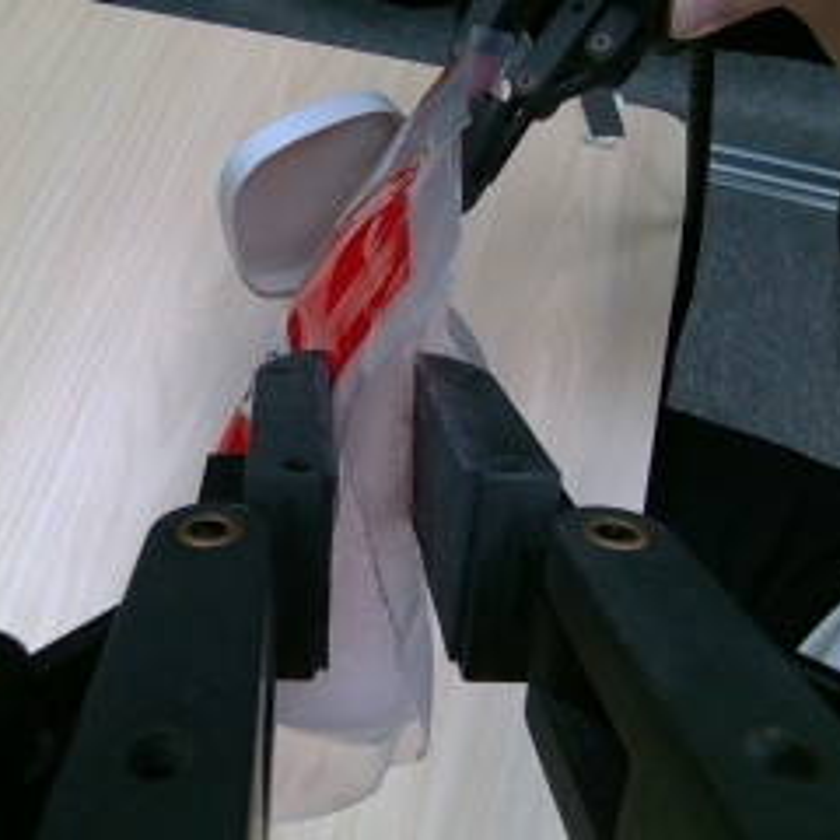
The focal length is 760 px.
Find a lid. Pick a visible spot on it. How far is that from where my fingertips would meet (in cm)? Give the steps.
Where the fingertips would meet: pixel (382, 470), depth ~ 11.4 cm
Lid: pixel (295, 169), depth ~ 25.8 cm
Ahead = object depth - fingertip depth = 25.8 - 11.4 = 14.4 cm
Right of the fingertips ~ -1.7 cm
Down from the fingertips ~ -9.3 cm
Total distance = sqrt(ahead**2 + right**2 + down**2) = sqrt(14.4**2 + (-1.7)**2 + (-9.3)**2) = 17.2 cm
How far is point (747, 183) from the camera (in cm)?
121.0
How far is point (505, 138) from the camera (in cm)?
27.0
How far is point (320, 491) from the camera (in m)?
0.084
